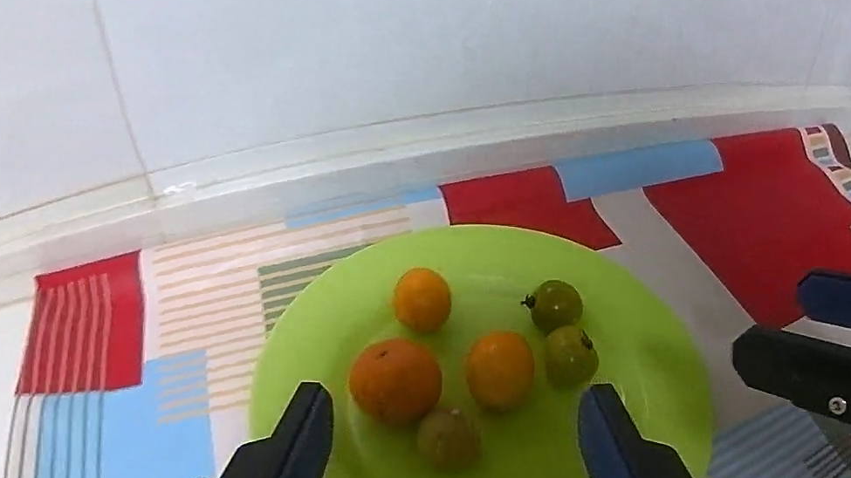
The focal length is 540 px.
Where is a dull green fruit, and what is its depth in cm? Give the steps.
Pixel: (449, 436)
Opposite edges: (415, 441), (480, 441)
Size in pixels = 480 − 415 = 65 px
Real size ≈ 2.7 cm
Distance = focal length × real size / size in pixels = 540 × 2.7 / 65 = 22.4 cm
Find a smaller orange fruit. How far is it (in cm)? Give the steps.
Pixel: (499, 369)
Opposite edges: (491, 333), (510, 410)
Size in pixels = √((510 − 491)² + (410 − 333)²) = 79 px
Real size ≈ 3.6 cm
Distance = focal length × real size / size in pixels = 540 × 3.6 / 79 = 24.6 cm
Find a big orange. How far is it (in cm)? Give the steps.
Pixel: (394, 379)
Opposite edges: (361, 410), (430, 352)
Size in pixels = √((430 − 361)² + (410 − 352)²) = 90 px
Real size ≈ 4.0 cm
Distance = focal length × real size / size in pixels = 540 × 4.0 / 90 = 24.0 cm
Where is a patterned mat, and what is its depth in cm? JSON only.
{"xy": [742, 208], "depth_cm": 37.5}
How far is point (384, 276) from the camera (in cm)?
29.5
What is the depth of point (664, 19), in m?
0.35
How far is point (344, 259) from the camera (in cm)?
29.9
